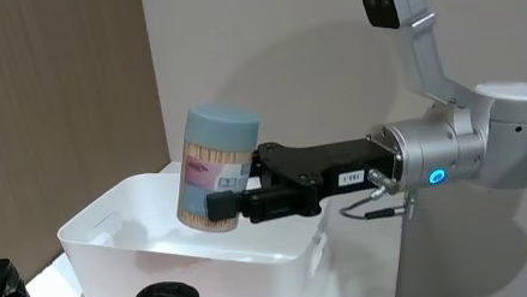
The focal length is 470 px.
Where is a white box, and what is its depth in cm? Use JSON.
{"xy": [258, 275], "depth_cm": 46.5}
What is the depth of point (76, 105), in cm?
76.2
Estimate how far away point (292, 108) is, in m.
0.904
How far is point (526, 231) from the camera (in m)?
0.879
